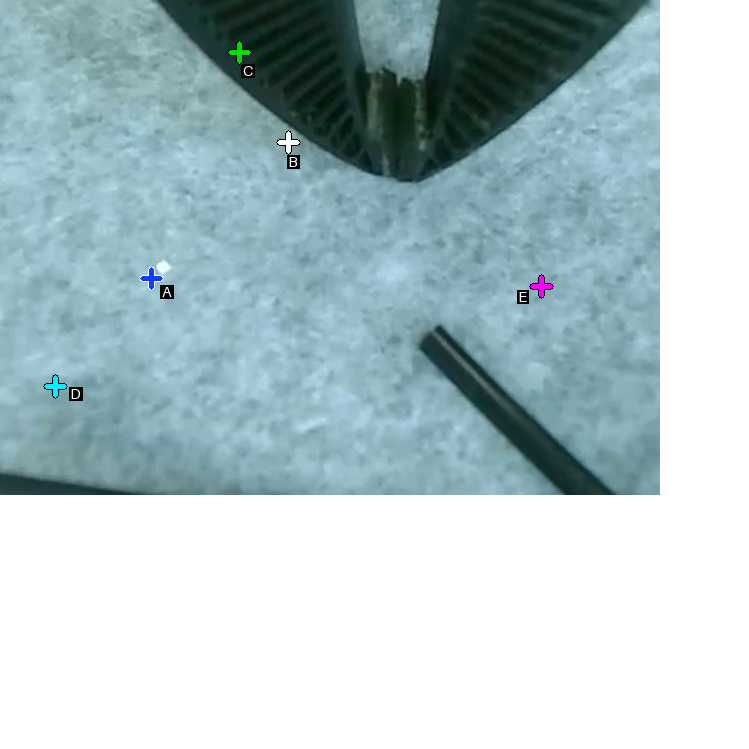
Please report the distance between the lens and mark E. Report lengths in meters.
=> approximately 0.104m
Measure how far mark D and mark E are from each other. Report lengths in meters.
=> approximately 0.077m
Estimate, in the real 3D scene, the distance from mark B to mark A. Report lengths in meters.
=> approximately 0.035m
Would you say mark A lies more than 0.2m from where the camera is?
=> no
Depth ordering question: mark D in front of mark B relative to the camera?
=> yes
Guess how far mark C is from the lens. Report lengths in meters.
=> approximately 0.092m
